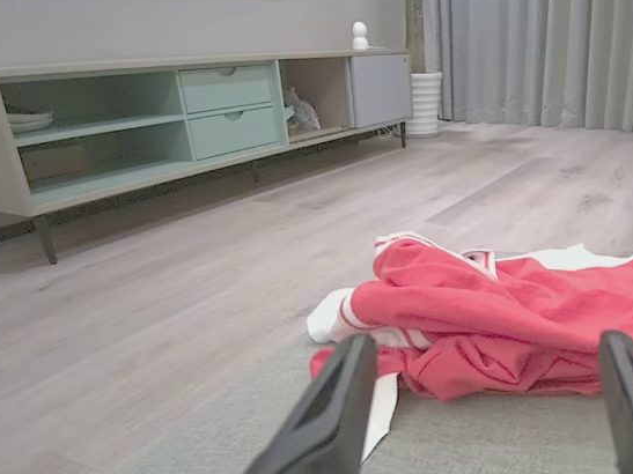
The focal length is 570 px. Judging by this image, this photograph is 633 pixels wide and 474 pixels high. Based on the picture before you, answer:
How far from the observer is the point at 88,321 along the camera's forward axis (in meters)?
1.405

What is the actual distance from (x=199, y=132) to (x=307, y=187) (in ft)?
1.538

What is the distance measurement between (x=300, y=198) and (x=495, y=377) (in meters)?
2.019

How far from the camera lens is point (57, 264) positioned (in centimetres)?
181.2

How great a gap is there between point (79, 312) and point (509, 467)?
1.365m

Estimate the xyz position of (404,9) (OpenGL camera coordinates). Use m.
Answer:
(0.530, 1.360, -3.539)

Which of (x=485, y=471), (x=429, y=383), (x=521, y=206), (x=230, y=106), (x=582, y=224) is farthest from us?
(x=230, y=106)

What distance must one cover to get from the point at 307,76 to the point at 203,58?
0.843 metres

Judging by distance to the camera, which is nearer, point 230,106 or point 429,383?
point 429,383

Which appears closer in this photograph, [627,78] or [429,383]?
[429,383]

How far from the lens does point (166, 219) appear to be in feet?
7.026

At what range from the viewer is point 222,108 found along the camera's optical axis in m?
2.178

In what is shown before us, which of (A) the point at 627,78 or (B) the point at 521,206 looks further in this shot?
(A) the point at 627,78

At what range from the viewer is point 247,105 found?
226.2 cm

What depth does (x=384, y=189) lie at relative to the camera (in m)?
2.323

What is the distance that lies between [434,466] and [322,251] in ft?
4.723

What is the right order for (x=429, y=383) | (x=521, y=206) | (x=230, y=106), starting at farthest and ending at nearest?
(x=230, y=106) > (x=521, y=206) > (x=429, y=383)

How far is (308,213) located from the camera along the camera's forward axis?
2.080 m

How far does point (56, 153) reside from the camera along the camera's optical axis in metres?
2.019

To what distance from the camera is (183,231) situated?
1.992 m

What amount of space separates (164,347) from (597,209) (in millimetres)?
1409

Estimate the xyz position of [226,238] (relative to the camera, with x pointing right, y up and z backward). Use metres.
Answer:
(-0.260, -0.010, -1.880)

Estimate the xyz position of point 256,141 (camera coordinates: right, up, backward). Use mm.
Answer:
(-205, 350, -2313)
